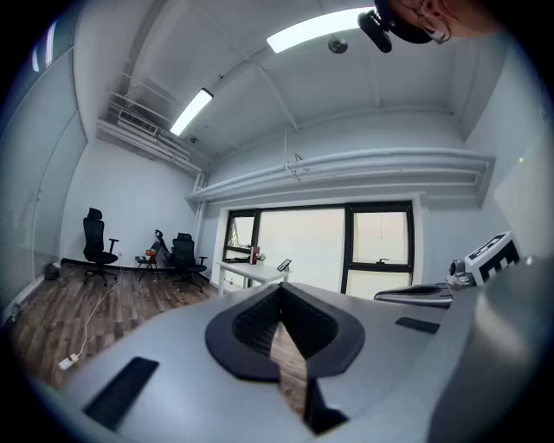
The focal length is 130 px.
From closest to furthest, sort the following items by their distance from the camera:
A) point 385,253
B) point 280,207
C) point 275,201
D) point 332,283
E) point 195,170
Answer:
point 385,253 → point 332,283 → point 275,201 → point 280,207 → point 195,170

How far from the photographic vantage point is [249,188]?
2.14 metres

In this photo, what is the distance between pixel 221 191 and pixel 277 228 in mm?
1324

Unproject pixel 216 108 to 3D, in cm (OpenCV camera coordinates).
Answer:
(-111.7, -203.1, 180.5)

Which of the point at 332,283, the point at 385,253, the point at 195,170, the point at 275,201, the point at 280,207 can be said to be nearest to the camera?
the point at 385,253

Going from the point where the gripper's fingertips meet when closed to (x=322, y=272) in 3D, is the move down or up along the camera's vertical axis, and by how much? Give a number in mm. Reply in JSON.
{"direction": "down", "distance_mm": 720}

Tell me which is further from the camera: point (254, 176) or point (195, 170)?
point (195, 170)

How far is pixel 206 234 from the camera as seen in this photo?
3028 mm

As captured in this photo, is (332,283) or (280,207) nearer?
(332,283)

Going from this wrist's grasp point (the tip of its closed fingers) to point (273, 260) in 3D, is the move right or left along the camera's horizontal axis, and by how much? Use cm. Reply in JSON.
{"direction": "left", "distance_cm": 10.8}

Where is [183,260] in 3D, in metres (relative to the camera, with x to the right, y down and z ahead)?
(-1.765, 0.731, 2.053)

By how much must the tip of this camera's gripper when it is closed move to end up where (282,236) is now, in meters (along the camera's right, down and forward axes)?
(0.062, 0.233, 2.194)

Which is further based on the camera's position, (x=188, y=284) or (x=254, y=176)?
(x=188, y=284)

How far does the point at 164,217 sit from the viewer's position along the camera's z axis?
2.55m

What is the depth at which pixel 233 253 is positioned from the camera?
2867 millimetres

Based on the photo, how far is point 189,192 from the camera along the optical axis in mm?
3095

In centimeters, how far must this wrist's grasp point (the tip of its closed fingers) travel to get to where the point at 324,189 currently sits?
181.4

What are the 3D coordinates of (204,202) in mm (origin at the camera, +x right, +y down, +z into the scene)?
(-1903, -457, 3095)

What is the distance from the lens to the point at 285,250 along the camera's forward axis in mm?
2226

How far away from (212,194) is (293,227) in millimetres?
1832

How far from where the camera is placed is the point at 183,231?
2943mm

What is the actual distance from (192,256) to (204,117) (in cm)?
293.3

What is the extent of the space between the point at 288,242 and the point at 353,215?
1126 millimetres

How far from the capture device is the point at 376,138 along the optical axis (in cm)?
137.2

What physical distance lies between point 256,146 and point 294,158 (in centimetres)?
109.9

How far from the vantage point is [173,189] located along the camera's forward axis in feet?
8.97

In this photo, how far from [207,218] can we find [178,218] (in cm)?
75.0
